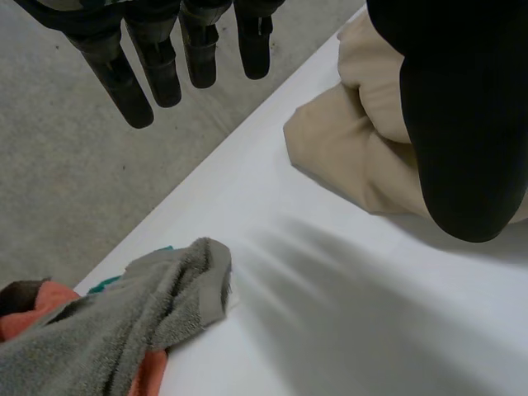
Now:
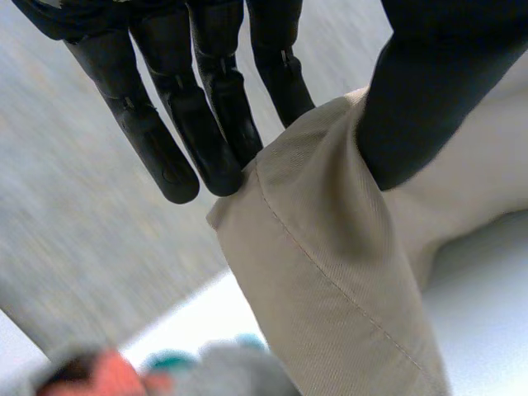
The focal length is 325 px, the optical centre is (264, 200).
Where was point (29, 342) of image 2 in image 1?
out of view
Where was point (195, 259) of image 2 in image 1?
[116, 209]
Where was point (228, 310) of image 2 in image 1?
[150, 241]
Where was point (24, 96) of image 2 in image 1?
out of view
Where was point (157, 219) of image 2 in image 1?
[70, 179]
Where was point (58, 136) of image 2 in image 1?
out of view
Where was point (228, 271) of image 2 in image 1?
[149, 215]
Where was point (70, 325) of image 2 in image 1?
hidden
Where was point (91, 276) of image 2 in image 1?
[15, 242]
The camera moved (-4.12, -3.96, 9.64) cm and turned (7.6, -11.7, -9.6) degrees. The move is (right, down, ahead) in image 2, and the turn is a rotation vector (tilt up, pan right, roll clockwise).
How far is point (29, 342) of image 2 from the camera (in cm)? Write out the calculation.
Same point in image 1: out of view, so can't triangulate
Depth by eye ~ 51.6 cm
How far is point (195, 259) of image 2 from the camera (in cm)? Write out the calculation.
Same point in image 1: (116, 209)
Lens distortion: small
Without the rotation = (116, 209) rotated by (-7.6, 11.7, 9.6) degrees = (186, 232)
Parallax in y = 232 - 259 = -27 px
Pixels from centre = 232 - 200 = 32 px
Depth = (focal length * move down - pixels from centre * move ahead) / parallax = (325 * (-3.96) - 32 * 9.64) / (-27) = (-1287 - 308.48) / (-27) = -1595.48 / (-27) = 59.1 cm
